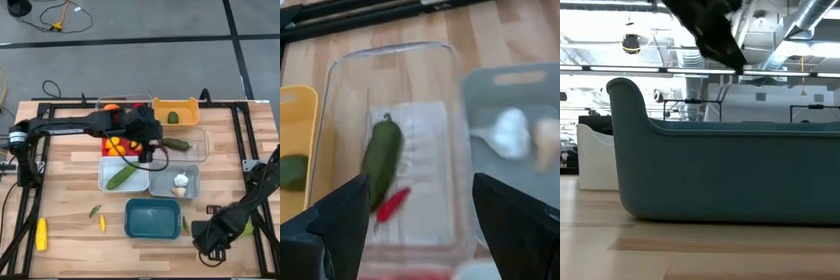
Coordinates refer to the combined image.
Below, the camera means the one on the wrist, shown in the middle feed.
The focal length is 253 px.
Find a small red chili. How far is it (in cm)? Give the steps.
Position in the image: (392, 205)
Endpoints: (377, 220), (409, 188)
Size in pixels = √((409 - 377)² + (220 - 188)²) = 45 px
Actual size ≈ 5.7 cm
Distance from the camera = focal length × actual size / size in pixels = 253 × 5.7 / 45 = 32.0 cm
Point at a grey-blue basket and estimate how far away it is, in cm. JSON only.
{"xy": [535, 148], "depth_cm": 31.2}
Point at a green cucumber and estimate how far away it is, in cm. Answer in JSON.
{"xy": [380, 159], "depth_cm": 32.1}
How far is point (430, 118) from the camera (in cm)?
36.5
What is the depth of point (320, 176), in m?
0.316
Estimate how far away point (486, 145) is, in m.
0.329
